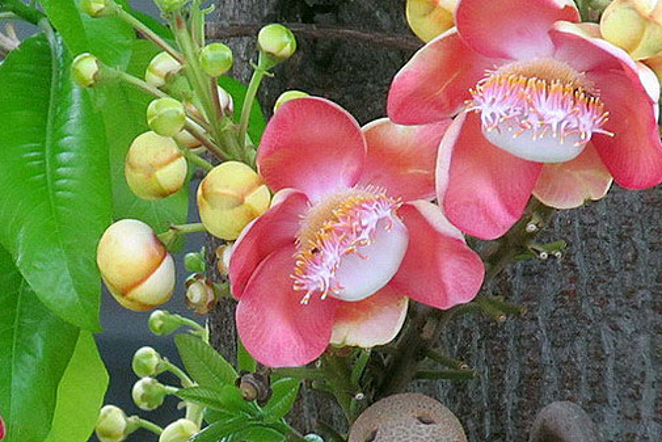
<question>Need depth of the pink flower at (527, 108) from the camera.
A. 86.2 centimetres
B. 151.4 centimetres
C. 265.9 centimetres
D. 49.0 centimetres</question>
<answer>A</answer>
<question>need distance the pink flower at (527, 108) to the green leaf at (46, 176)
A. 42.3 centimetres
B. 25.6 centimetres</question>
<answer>B</answer>
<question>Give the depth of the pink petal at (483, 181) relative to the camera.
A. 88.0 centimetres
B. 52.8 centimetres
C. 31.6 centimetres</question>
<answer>A</answer>
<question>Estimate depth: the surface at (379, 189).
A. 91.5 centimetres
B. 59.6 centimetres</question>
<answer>A</answer>
